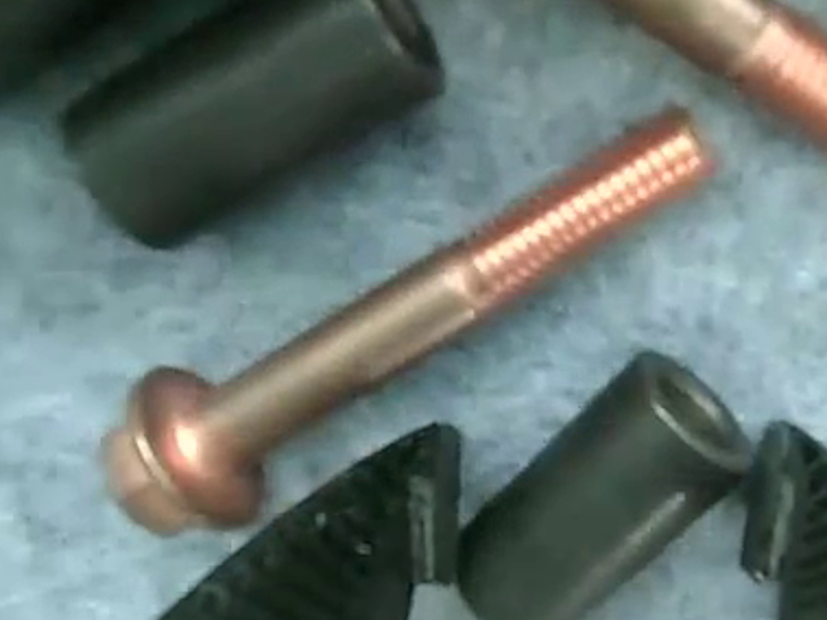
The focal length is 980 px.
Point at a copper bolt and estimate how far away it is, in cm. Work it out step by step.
Position in the image: (184, 463)
Opposite edges: (111, 491), (608, 239)
Size in the image = sqrt((608 - 111)^2 + (491 - 239)^2) = 557 px
Physical size: about 6.0 cm
Depth = focal length * physical size / size in the image = 980 * 6.0 / 557 = 10.6 cm
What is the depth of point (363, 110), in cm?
9.0
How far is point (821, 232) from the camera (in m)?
0.106
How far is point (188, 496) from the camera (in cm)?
10.6
